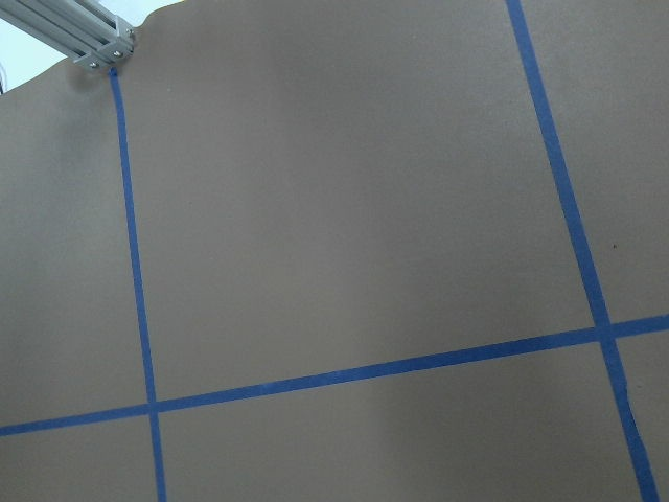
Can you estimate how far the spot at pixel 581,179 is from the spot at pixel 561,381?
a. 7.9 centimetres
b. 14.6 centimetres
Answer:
b. 14.6 centimetres
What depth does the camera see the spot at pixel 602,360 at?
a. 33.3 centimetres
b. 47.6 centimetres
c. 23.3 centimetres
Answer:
a. 33.3 centimetres
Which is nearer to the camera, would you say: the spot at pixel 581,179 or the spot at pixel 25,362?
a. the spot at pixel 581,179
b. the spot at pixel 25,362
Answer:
a. the spot at pixel 581,179
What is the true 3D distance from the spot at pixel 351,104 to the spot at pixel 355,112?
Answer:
0.9 centimetres
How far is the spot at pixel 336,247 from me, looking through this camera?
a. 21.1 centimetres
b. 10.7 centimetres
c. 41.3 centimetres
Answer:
c. 41.3 centimetres
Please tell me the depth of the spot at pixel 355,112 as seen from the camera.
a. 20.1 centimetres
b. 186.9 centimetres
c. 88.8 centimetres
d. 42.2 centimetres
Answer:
d. 42.2 centimetres
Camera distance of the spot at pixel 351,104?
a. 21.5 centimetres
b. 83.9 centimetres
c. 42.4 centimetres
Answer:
c. 42.4 centimetres
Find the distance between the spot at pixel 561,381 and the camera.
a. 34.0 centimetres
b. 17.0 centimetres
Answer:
a. 34.0 centimetres
